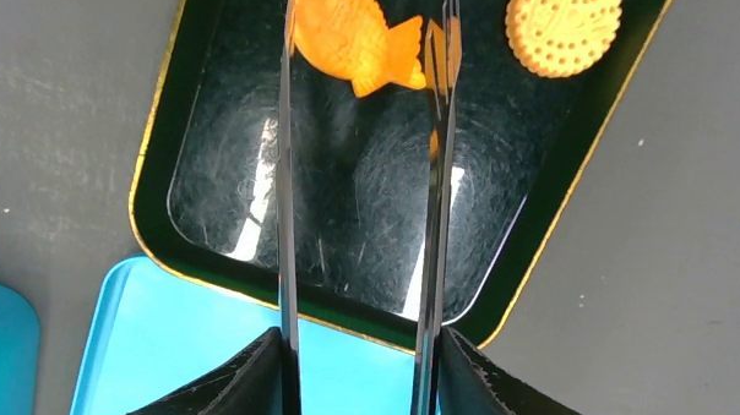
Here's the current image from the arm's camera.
Q1. Distance from the jaw tips to the orange fish-shaped cookie @ (349, 42) along the approach axis?
Options: 12.1cm | 6.0cm
A1. 12.1cm

Q2. From fingertips to the round orange dotted cookie @ (564, 21), what's the distance?
Options: 8.3cm | 31.3cm | 16.1cm | 4.3cm
A2. 16.1cm

Q3. What forward distance along the gripper's axis separates the fingertips from the black gold-rimmed tray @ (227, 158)?
Options: 10.1cm | 18.4cm
A3. 10.1cm

Q4. In this picture, the black gold-rimmed tray is left of the gripper or right?
Options: left | right
A4. left

Q5. How far do the fingertips need to slide left or right to match up with the orange fish-shaped cookie @ (349, 42)?
A5. left by 0.6cm

